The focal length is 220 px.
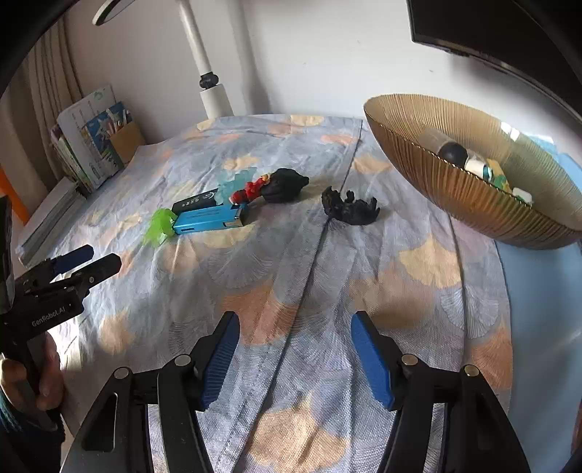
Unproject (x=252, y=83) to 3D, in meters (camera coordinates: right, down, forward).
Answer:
(-0.080, -0.342, 0.337)

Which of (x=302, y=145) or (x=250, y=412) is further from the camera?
(x=302, y=145)

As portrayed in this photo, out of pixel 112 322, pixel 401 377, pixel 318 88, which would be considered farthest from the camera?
pixel 318 88

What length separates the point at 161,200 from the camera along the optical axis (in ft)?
0.891

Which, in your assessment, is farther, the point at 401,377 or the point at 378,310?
the point at 378,310

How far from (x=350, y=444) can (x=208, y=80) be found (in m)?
0.485

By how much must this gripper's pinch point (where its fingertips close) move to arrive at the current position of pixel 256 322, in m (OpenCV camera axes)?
(-0.024, 0.005, 0.007)

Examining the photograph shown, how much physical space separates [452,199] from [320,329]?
119mm

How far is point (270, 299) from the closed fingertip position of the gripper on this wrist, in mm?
24

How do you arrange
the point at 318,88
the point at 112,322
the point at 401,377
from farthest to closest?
the point at 318,88 > the point at 112,322 > the point at 401,377

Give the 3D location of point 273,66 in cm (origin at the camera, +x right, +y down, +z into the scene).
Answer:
(-3.6, -34.9, 29.9)

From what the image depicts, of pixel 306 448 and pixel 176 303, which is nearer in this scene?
pixel 306 448

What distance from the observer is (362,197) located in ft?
0.643

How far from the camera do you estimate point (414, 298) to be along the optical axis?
0.414 ft

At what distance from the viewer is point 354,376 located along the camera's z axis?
0.105 m

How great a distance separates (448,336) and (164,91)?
683 mm

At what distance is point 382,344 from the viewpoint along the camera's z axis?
0.272 feet

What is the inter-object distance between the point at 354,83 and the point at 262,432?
450 millimetres

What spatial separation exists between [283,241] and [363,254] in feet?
0.205

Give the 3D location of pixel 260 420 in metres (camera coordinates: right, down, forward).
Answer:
(-0.017, 0.088, 0.096)

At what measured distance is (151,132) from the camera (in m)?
0.493

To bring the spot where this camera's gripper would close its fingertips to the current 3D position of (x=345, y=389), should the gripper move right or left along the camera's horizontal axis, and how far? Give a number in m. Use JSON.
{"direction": "right", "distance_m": 0.026}

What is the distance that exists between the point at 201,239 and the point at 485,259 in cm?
25.0

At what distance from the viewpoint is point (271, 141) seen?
1.026ft

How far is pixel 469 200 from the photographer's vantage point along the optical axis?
10.0cm

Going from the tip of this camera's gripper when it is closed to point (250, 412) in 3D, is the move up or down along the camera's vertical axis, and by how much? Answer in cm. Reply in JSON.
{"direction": "down", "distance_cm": 4.8}

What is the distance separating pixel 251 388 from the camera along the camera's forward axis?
10.9 centimetres
